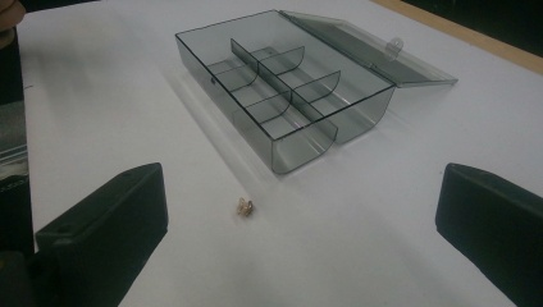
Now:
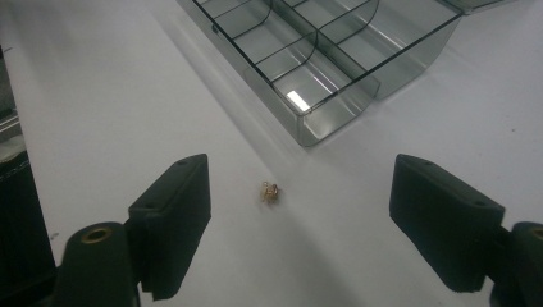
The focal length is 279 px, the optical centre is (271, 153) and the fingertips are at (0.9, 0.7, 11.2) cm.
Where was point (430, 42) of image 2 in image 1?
[373, 103]
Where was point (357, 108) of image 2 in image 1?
[321, 147]
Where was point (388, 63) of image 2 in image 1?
[340, 112]
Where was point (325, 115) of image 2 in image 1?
[295, 148]
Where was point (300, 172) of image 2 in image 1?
[272, 194]
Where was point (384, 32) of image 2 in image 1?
[344, 98]
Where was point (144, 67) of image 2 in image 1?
[147, 108]
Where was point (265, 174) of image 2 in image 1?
[242, 194]
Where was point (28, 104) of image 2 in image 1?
[38, 129]
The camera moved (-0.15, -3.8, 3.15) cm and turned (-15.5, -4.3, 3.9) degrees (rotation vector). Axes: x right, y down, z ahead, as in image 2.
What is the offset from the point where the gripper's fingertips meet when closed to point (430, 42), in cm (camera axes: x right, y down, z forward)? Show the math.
Same point in image 1: (373, 103)
Lens distortion: small
With the camera's turn undone = (373, 103) rotated by (15.5, 4.3, -3.9) degrees = (402, 7)
Disparity in y = 7 - 42 = -35 px
Pixels from centre = 7 - 153 = -146 px
Depth = (focal length * move down - pixels from centre * move ahead) / disparity = (279 * (-3.8) - (-146) * 3.15) / (-35) = (-1060.2 - (-459.9)) / (-35) = -600.3 / (-35) = 17.2 cm
Right of the camera: about 10.0 cm
Down from the camera: about -6.8 cm
From the fingertips = (right, down, depth) - fingertips = (10.0, -6.8, 17.2) - (0.9, 0.7, 11.2) = (9.1, -7.5, 6.0) cm
Between the fingers? no
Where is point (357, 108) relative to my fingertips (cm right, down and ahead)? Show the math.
Same point in image 1: (321, 147)
Lens distortion: small
With the camera's turn undone = (321, 147) rotated by (15.5, 4.3, -3.9) degrees = (343, 64)
Disparity in y = 64 - 108 = -44 px
Pixels from centre = 64 - 153 = -89 px
Depth = (focal length * move down - pixels from centre * move ahead) / disparity = (279 * (-3.8) - (-89) * 3.15) / (-44) = (-1060.2 - (-280.35)) / (-44) = -779.85 / (-44) = 17.7 cm
Right of the camera = (x - centre x) * depth / focal length = (357 - 271) * 17.7 / 279 = 5.5 cm
Down from the camera = (y - centre y) * depth / focal length = (108 - 153) * 17.7 / 279 = -2.9 cm
From the fingertips = (right, down, depth) - fingertips = (5.5, -2.9, 17.7) - (0.9, 0.7, 11.2) = (4.6, -3.6, 6.5) cm
Between the fingers? no
